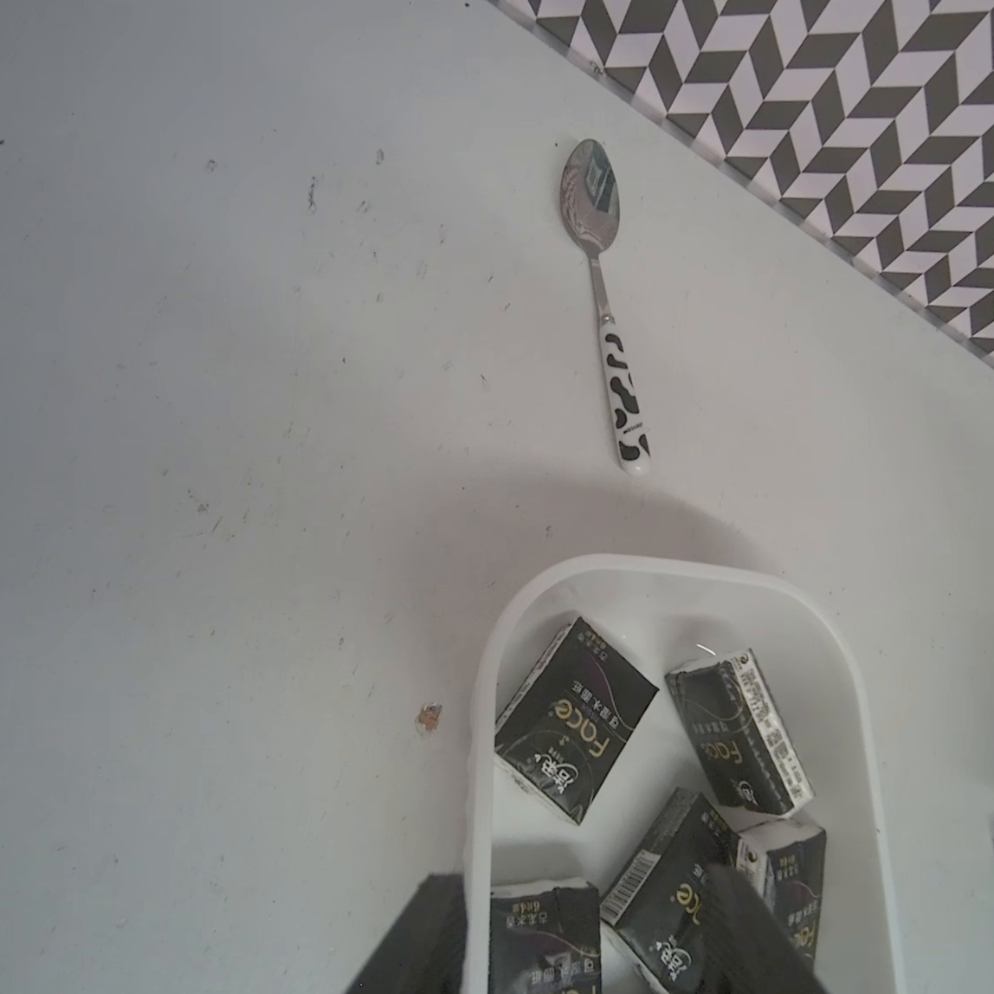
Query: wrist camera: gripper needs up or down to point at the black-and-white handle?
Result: up
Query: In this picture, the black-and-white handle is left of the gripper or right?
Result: right
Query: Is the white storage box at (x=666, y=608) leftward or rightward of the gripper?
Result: right
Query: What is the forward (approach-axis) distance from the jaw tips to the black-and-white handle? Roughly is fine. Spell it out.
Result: twenty-six centimetres
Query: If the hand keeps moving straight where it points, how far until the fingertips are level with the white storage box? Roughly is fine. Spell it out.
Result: sixteen centimetres
